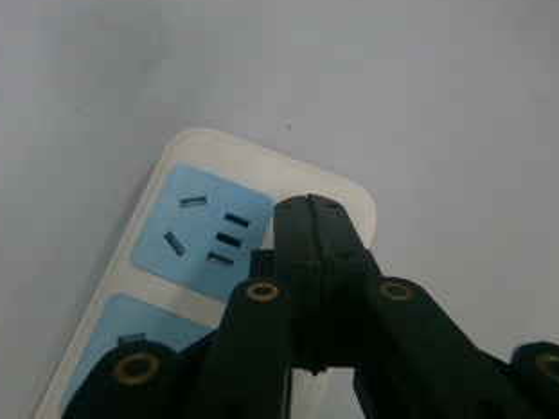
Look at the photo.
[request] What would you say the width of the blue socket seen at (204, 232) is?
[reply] approx. 0.031 m
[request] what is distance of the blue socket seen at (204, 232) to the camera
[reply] approx. 0.115 m
